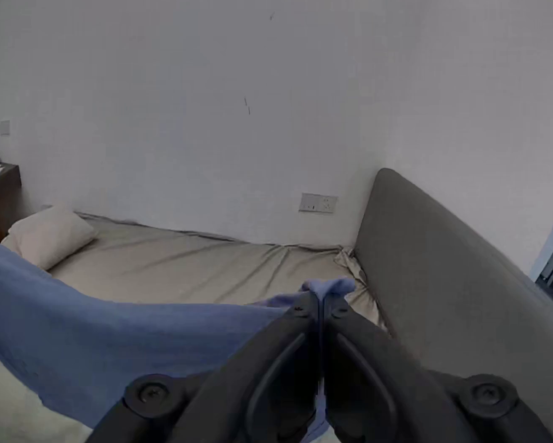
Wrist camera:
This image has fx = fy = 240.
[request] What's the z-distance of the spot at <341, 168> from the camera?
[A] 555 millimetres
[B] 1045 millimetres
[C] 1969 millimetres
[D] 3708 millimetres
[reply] [B]
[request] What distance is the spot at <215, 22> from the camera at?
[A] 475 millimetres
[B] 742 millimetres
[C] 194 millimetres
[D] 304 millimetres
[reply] [B]
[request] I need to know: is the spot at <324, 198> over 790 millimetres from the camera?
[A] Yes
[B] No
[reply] [A]
